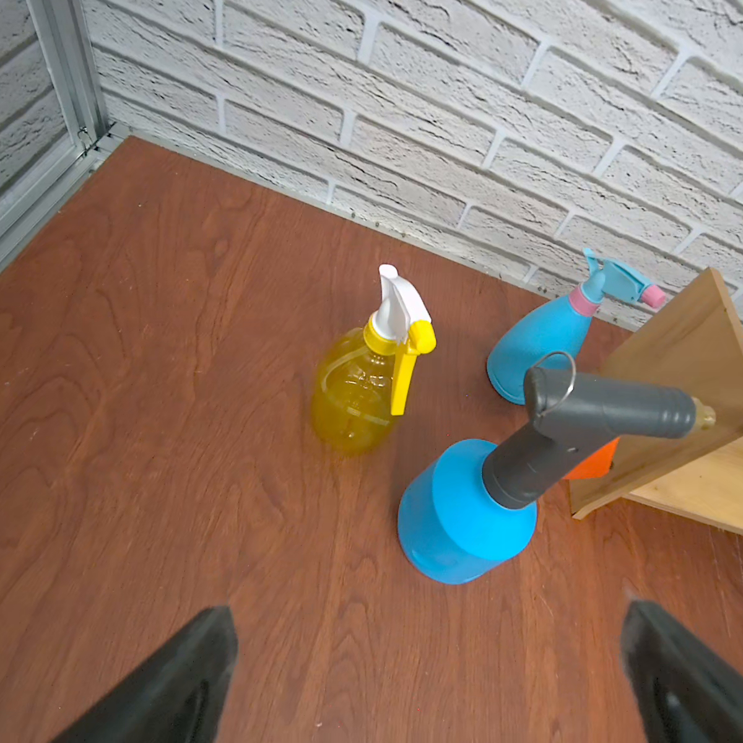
Cutting a strip off one side of this photo to lose the light-blue spray bottle at pixel column 555, row 326 but keep the yellow bottle at pixel column 365, row 369, which side should I cut, left or right?
right
Would a leftward swipe starting at the light-blue spray bottle at pixel column 555, row 326, as seen by the camera, head toward the yellow bottle at pixel column 365, row 369?
yes
